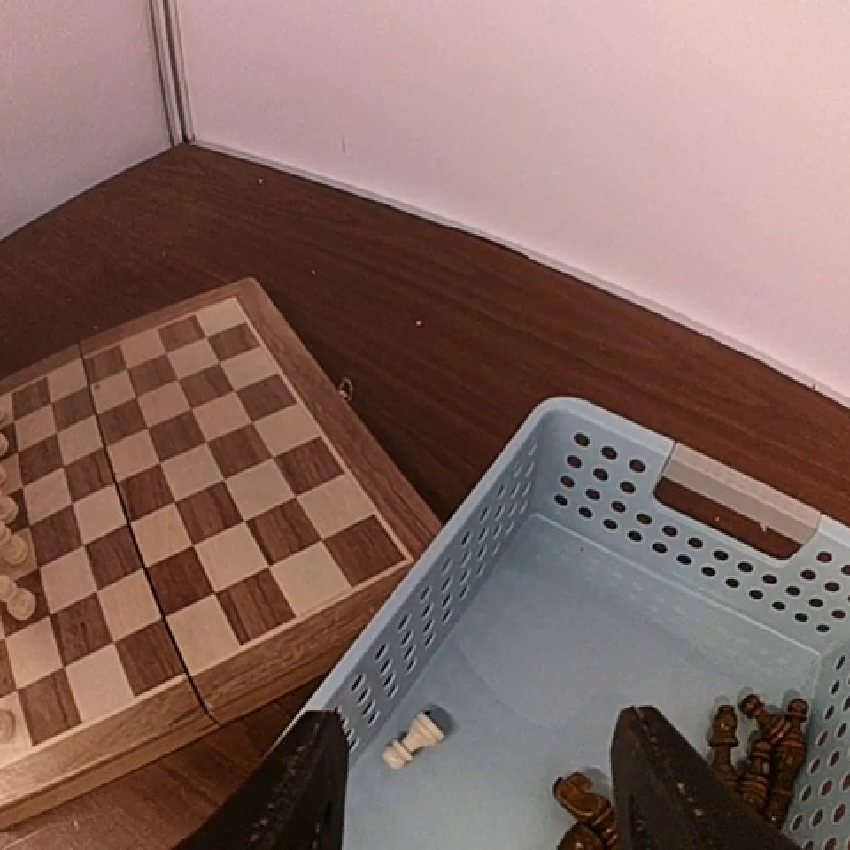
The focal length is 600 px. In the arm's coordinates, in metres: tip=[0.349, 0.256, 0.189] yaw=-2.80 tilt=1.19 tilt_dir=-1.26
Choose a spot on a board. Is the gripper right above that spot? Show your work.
Board: at (216, 523)
Going straight down, the gripper lands at: (454, 832)
Gap right in the image ≈ -0.123 m
Gap up in the image ≈ 0.138 m
Image right, in the arm's axes = (cos(yaw), sin(yaw)) = (cos(-2.80), sin(-2.80)) = (-0.942, -0.335)
Image up, in the arm's axes = (-sin(yaw), cos(yaw)) = (0.335, -0.942)
Move = gap right × image right + gap up × image up = -0.123 × (-0.942, -0.335) + 0.138 × (0.335, -0.942) = (0.162, -0.089) m
New position = tip + move = (0.349, 0.256) + (0.162, -0.089) = (0.511, 0.167) m
Distance to move = √(0.162² + (-0.089)²) = 0.185 m
Lined up (within 0.02 m)? 0.185 ≥ 0.02, so no
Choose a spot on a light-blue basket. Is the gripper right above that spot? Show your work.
Light-blue basket: at (571, 601)
Going straight down, the gripper lands at: (454, 832)
Gap right in the image ≈ 0.059 m
Gap up in the image ≈ 0.116 m
Image right, in the arm's axes = (cos(yaw), sin(yaw)) = (cos(-2.80), sin(-2.80)) = (-0.942, -0.335)
Image up, in the arm's axes = (-sin(yaw), cos(yaw)) = (0.335, -0.942)
Move = gap right × image right + gap up × image up = 0.059 × (-0.942, -0.335) + 0.116 × (0.335, -0.942) = (-0.017, -0.129) m
New position = tip + move = (0.349, 0.256) + (-0.017, -0.129) = (0.332, 0.127) m
Distance to move = √((-0.017)² + (-0.129)²) = 0.130 m
Lined up (within 0.02 m)? 0.130 ≥ 0.02, so no
